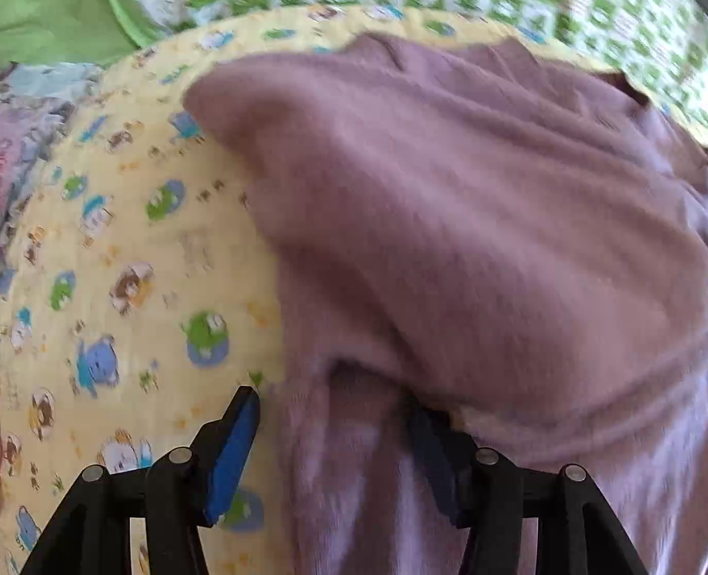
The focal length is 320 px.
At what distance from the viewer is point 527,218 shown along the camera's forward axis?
4.46 inches

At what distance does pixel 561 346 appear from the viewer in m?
0.08

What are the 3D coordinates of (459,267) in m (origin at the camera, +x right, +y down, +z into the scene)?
(0.030, -0.006, 0.088)

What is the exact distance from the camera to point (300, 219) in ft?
0.35

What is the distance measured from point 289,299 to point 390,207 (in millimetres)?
47

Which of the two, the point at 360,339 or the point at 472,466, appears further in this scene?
the point at 360,339

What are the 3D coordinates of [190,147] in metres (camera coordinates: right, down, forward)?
(-0.095, -0.086, 0.159)

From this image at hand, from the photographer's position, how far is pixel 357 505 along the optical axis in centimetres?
8.7

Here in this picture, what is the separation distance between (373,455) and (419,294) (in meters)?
0.05

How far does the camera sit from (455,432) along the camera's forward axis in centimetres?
8.1

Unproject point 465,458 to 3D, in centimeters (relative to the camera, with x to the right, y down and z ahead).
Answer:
(3.0, 4.4, 7.0)

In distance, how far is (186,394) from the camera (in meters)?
0.11

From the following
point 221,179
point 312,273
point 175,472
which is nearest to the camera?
point 175,472

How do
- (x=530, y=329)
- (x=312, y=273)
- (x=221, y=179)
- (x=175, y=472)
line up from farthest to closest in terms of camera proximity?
(x=221, y=179) > (x=312, y=273) > (x=530, y=329) > (x=175, y=472)

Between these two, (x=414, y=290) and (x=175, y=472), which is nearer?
(x=175, y=472)

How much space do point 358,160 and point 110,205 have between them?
0.495 ft

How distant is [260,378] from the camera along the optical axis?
0.12 meters

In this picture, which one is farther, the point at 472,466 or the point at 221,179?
the point at 221,179

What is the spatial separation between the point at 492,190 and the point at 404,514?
0.12 m

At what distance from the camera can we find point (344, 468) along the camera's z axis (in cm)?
9.1

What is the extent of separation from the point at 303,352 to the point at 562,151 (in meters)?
0.17

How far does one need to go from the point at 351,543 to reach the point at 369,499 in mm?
18

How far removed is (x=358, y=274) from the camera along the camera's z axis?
0.10m
